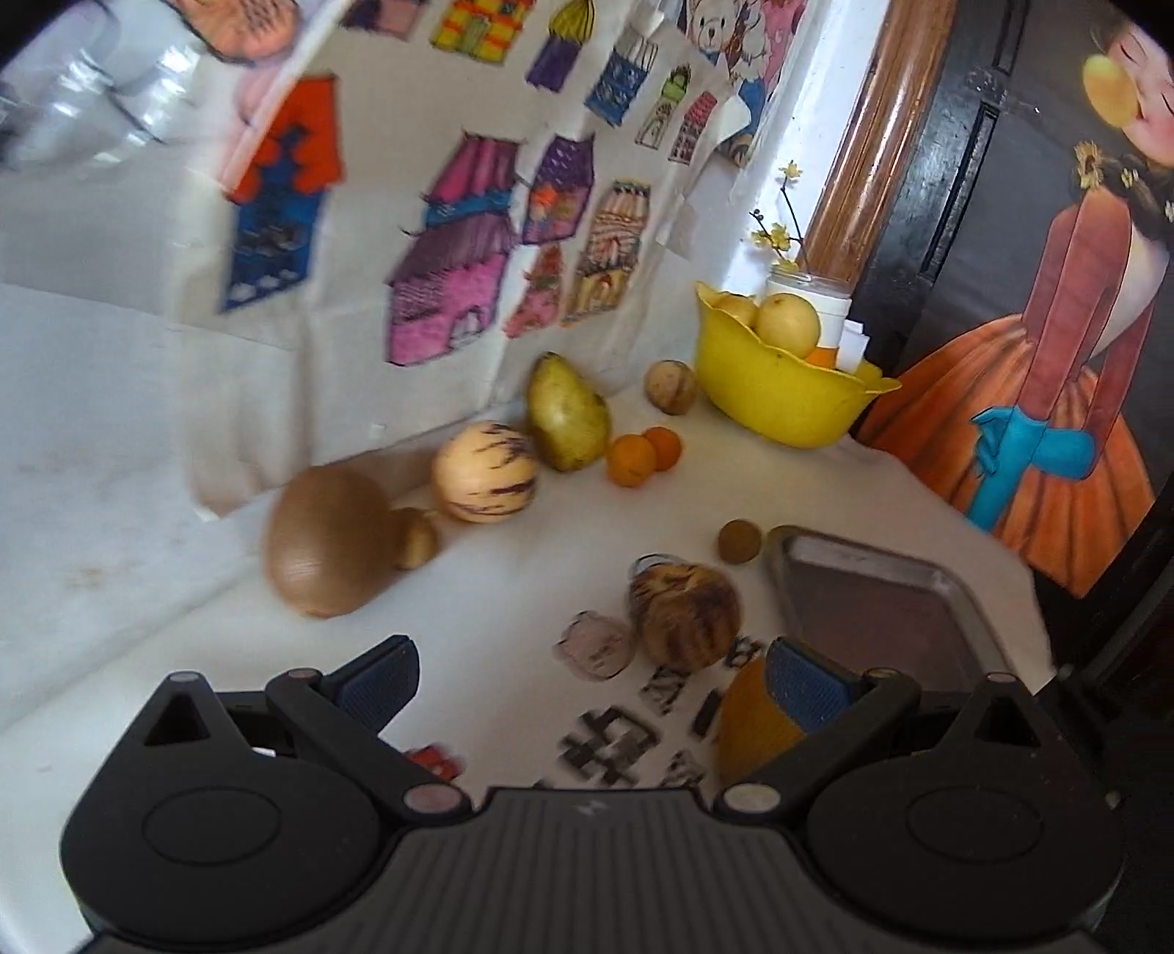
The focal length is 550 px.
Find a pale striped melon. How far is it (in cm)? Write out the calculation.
Pixel: (485, 474)
Edges: (431, 472), (538, 472)
Size in pixels = 538 − 431 = 107 px
True size ≈ 5.3 cm
Depth = focal length × true size / size in pixels = 550 × 5.3 / 107 = 27.2 cm
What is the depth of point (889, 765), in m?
0.06
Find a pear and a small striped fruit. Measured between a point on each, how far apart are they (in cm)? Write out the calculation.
Pear: at (567, 415), depth ≈ 32.0 cm
Small striped fruit: at (670, 387), depth ≈ 45.9 cm
Difference across the image ≈ 9.6 cm
Depth difference = 45.9 − 32.0 = 13.9 cm
Total distance = √(difference across the image² + depth difference²) = √(9.6² + 13.9²) = 16.9 cm
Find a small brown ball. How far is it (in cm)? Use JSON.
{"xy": [738, 541], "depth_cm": 31.6}
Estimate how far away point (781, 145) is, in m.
0.47
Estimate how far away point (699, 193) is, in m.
0.40
